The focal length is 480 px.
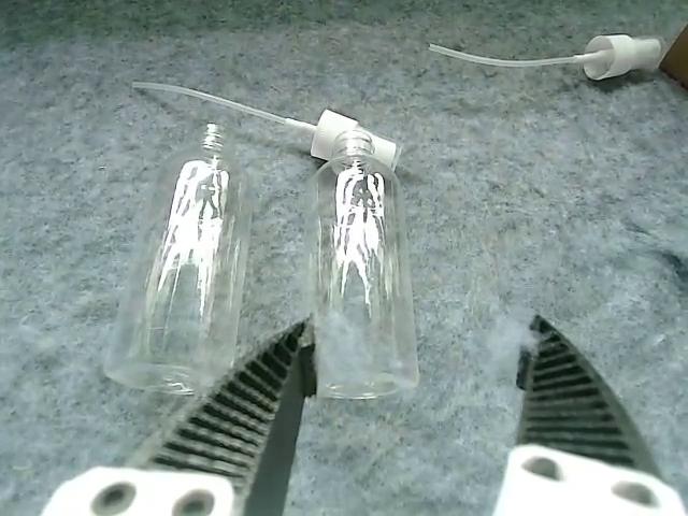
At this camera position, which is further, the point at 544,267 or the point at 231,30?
the point at 231,30

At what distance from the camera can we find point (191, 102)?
254 millimetres

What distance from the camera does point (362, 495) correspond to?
0.549 feet

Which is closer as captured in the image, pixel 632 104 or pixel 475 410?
pixel 475 410

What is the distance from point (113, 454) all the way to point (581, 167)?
243mm

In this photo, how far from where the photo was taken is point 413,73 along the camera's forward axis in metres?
0.274

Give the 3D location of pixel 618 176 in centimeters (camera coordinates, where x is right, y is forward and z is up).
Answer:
(13.8, 24.4, 4.1)

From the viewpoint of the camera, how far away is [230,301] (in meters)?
0.185

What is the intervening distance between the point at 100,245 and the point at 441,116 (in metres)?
0.178

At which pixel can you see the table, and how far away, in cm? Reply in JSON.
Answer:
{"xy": [536, 215], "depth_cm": 23.0}

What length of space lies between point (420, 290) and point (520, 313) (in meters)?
0.043

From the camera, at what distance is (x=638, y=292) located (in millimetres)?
212

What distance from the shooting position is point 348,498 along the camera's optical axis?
16.7 centimetres

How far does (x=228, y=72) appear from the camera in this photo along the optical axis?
26.7cm

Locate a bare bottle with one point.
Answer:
(360, 269)

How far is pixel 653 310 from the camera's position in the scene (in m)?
0.209

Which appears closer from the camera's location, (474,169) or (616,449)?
(616,449)

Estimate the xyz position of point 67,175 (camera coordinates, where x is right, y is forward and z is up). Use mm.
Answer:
(-129, 227, 38)

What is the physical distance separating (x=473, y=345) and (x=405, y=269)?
0.139ft
